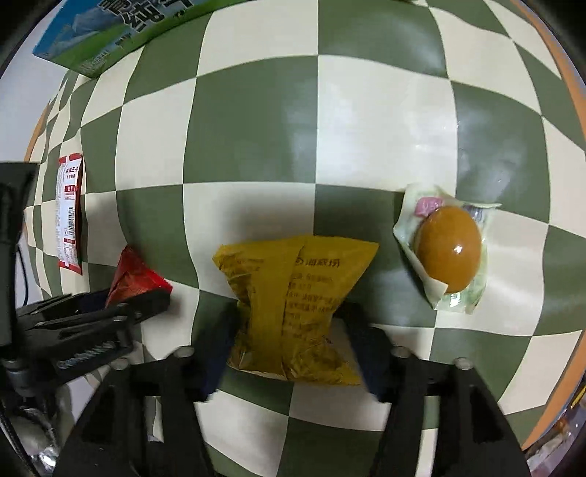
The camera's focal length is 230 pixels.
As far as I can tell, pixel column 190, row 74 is 11.9 cm from the camera.
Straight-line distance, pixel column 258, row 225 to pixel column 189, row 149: 7.2 cm.
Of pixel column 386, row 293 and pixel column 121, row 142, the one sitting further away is pixel column 121, row 142.
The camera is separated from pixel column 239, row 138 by 12.1 cm.
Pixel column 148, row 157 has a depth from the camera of 14.0 cm.
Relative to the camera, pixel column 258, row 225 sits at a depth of 13.1 cm.
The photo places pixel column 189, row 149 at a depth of 13.0 cm.
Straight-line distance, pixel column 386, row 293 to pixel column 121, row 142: 24.3 cm.
